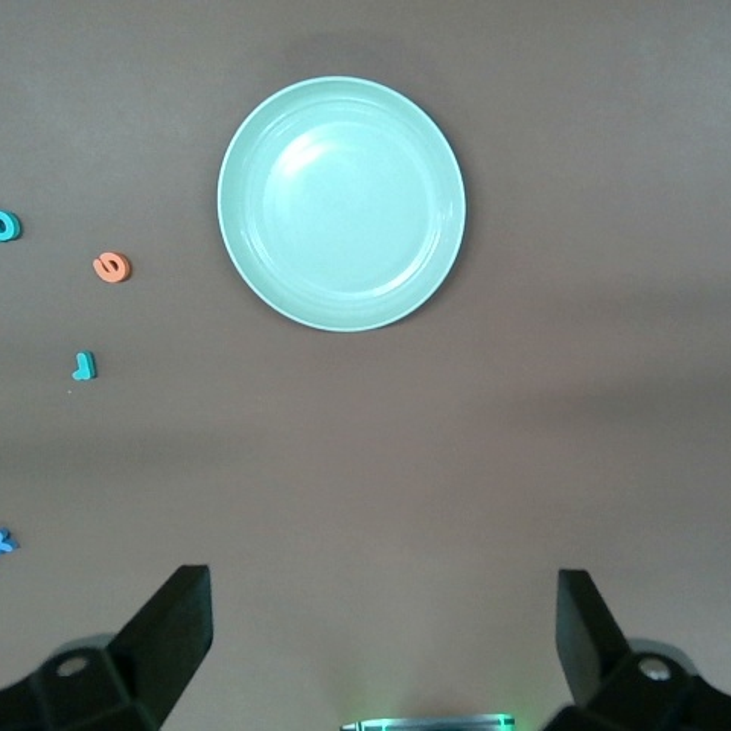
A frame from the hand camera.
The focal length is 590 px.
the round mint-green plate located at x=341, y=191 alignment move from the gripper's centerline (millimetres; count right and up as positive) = -58, 167
